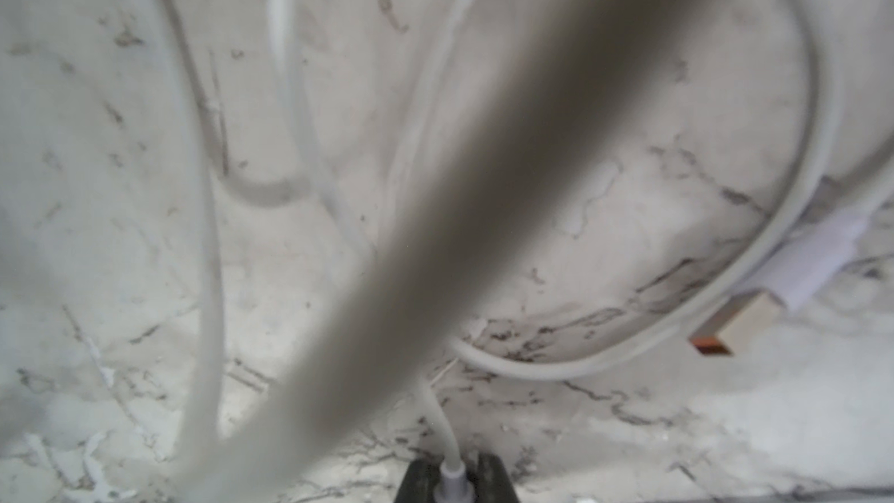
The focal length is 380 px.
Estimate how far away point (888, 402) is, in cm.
9.1
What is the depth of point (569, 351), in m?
0.087
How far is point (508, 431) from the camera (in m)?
0.094
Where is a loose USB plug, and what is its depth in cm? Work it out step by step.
Position in the image: (718, 329)
Edge pixels: (763, 263), (802, 305)
Size in the image = √((802 - 763)² + (305 - 263)²) = 57 px
True size ≈ 1.2 cm
Distance = focal length · true size / size in the image = 380 · 1.2 / 57 = 8.0 cm
